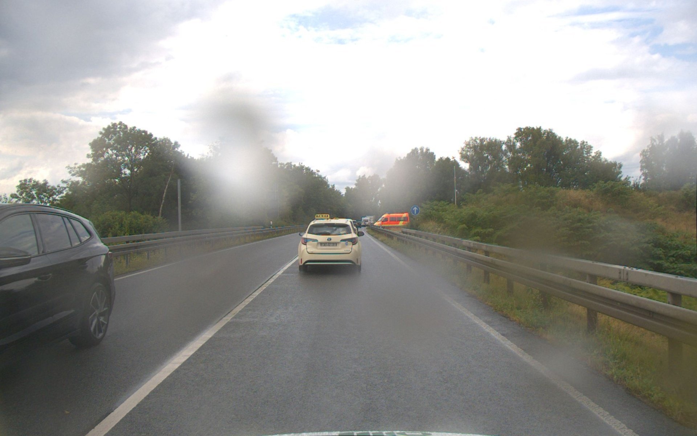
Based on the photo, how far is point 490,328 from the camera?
8080 mm

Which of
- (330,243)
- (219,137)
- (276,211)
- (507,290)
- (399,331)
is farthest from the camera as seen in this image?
(276,211)

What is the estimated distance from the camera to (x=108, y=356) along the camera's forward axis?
6.43m

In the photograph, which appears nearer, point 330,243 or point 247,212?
point 330,243

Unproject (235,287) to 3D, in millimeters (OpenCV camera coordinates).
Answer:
(-2606, 1523, 12831)

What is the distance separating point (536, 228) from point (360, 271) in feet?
45.1

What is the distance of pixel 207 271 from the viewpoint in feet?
54.1

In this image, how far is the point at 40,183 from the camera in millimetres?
59847

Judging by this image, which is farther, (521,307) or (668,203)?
(668,203)

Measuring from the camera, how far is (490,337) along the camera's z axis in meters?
7.53

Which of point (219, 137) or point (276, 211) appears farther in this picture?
point (276, 211)

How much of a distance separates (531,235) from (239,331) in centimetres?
2154

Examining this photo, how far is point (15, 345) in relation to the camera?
521cm

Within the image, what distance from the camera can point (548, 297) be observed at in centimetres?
994

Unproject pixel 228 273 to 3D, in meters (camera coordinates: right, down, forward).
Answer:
(-3.47, 1.55, 16.13)

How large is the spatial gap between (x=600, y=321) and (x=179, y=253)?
66.4 ft

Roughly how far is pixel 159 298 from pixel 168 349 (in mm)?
4464

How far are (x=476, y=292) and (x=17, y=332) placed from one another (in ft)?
28.4

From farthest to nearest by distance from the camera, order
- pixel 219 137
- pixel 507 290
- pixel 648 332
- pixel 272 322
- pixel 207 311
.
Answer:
pixel 219 137 > pixel 507 290 > pixel 207 311 > pixel 272 322 > pixel 648 332

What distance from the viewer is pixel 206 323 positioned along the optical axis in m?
8.47

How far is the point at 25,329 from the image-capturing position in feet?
17.8

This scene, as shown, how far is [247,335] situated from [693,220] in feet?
201

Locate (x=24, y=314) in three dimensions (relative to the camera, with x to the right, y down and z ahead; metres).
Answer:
(-3.02, 0.87, 5.36)
